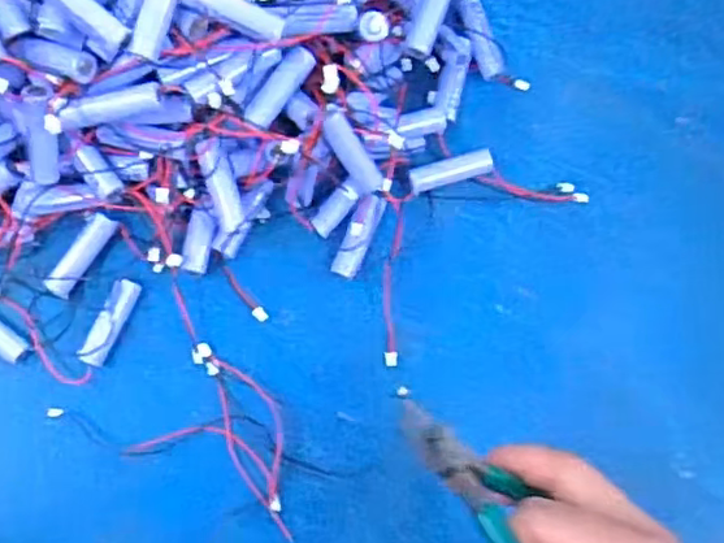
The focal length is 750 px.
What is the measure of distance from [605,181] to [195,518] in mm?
309

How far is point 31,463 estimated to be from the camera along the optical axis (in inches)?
15.78

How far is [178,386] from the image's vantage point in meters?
0.410

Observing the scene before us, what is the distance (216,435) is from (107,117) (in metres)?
0.178

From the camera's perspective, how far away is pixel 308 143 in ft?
1.219

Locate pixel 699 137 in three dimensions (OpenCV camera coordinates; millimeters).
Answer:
(207, -82, 466)

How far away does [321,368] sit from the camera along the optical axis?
42.1 cm

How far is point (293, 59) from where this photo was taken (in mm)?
376

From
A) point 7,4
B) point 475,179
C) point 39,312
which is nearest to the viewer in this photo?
point 7,4

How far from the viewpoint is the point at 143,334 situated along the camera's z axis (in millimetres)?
410

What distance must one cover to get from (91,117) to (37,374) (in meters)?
0.146

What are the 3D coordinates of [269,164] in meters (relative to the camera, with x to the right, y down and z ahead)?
(-0.048, -0.056, 0.391)

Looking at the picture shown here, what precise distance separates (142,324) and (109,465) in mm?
79

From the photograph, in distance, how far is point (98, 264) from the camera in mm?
407

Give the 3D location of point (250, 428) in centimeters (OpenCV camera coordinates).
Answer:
(-6.2, 8.7, 41.1)

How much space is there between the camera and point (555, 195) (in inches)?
17.56

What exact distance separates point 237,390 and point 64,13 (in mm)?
209

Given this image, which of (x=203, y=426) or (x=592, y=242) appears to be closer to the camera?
(x=203, y=426)

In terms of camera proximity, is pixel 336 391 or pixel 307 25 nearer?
pixel 307 25

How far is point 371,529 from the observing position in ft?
1.370

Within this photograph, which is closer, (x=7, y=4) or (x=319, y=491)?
(x=7, y=4)

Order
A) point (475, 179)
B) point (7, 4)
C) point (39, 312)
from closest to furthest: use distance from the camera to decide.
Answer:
point (7, 4)
point (39, 312)
point (475, 179)

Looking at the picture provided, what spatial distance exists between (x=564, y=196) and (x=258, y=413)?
21.8 centimetres
